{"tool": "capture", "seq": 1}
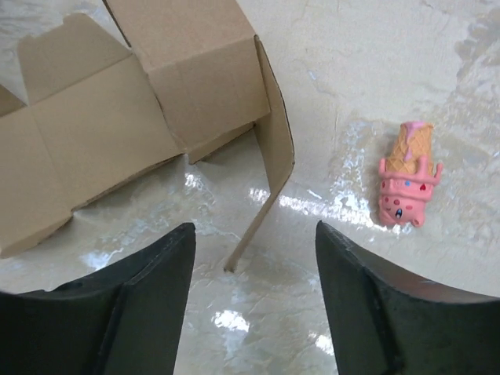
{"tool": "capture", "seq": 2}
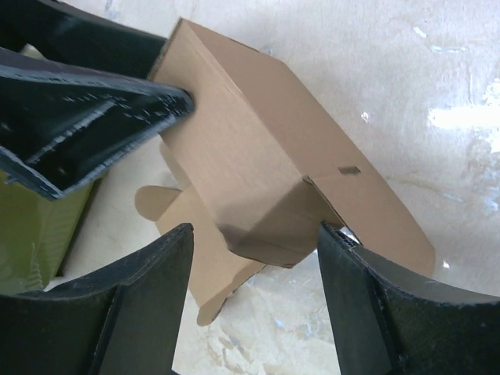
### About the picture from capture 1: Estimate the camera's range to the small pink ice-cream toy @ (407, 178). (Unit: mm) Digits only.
200

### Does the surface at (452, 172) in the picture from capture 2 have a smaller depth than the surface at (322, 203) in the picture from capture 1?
yes

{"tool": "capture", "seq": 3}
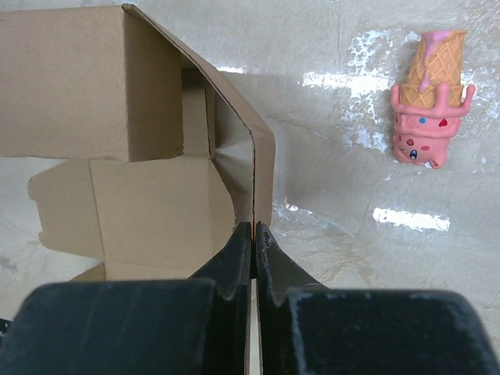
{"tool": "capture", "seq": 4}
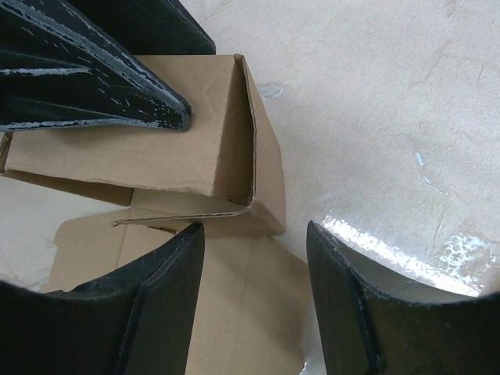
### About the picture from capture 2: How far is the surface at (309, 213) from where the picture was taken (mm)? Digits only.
143

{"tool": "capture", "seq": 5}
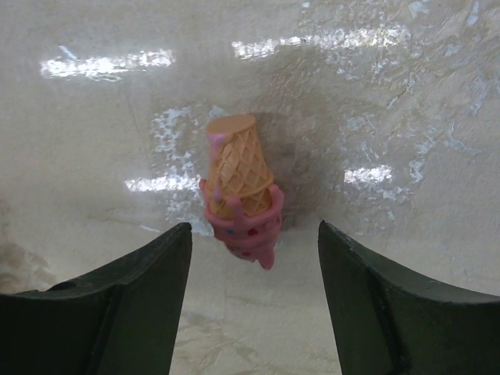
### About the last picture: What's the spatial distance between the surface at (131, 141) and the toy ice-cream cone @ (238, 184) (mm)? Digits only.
71

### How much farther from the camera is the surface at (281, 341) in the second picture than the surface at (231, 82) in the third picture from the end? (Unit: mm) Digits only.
43

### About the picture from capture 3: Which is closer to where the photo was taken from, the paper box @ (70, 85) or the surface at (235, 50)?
paper box @ (70, 85)

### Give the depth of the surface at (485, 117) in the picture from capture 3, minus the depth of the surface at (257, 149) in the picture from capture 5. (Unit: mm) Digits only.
52

